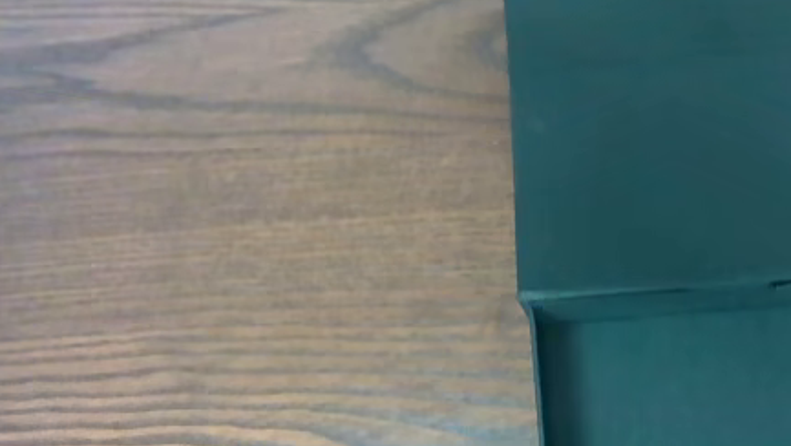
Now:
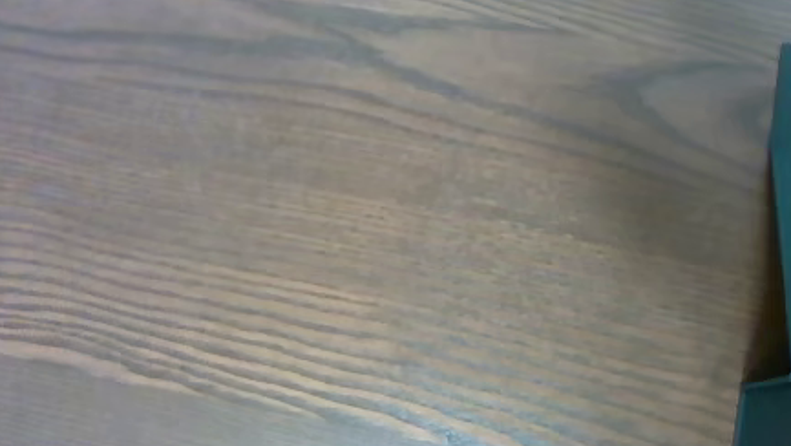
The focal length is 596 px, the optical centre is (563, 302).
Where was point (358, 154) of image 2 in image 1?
[95, 193]
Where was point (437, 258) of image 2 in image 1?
[198, 276]
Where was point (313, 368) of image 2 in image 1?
[99, 419]
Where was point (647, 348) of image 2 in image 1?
[427, 307]
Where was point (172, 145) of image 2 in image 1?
out of view
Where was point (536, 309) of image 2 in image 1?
[307, 300]
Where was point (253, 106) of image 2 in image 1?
out of view
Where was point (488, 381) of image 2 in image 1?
[276, 383]
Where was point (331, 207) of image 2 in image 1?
[80, 254]
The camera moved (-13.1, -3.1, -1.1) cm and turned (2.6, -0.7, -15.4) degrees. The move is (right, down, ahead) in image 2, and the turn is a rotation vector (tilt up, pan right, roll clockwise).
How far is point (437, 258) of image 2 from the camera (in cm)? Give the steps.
Match in image 1: (198, 276)
Lens distortion: small
Without the rotation = (198, 276) rotated by (-2.6, 0.7, 15.4) degrees = (226, 209)
Disparity in x = 226 - 437 = -211 px
Pixels from centre = 226 - 563 = -337 px
Depth = (focal length * move right - pixels from centre * move ahead) / disparity = (596 * (-13.1) - (-337) * (-1.1)) / (-211) = (-7807.6 - 370.7) / (-211) = -8178.3 / (-211) = 38.8 cm
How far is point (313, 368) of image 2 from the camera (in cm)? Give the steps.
Match in image 1: (99, 419)
Lens distortion: small
Without the rotation = (99, 419) rotated by (-2.6, 0.7, 15.4) degrees = (90, 319)
Disparity in x = 90 - 313 = -223 px
Pixels from centre = 90 - 563 = -473 px
Depth = (focal length * move right - pixels from centre * move ahead) / disparity = (596 * (-13.1) - (-473) * (-1.1)) / (-223) = (-7807.6 - 520.3) / (-223) = -8327.9 / (-223) = 37.3 cm
